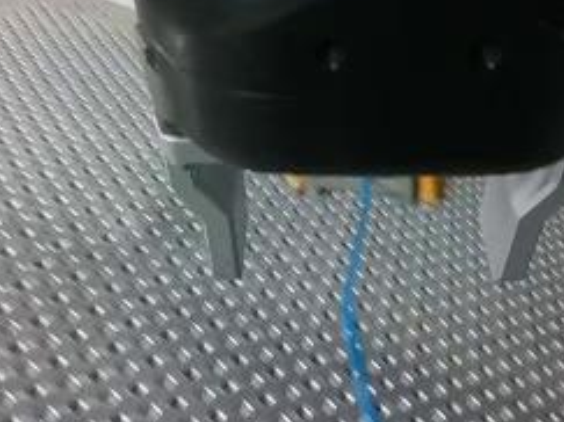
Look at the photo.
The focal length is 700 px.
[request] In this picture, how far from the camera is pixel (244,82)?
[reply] 3.3 in or so.
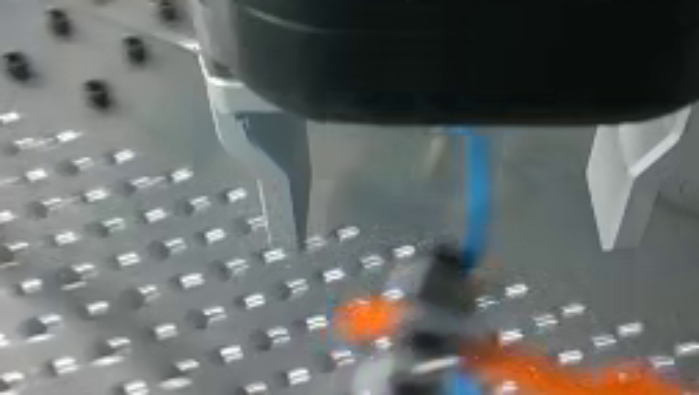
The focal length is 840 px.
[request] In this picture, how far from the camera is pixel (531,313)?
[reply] 11.0 in or so.
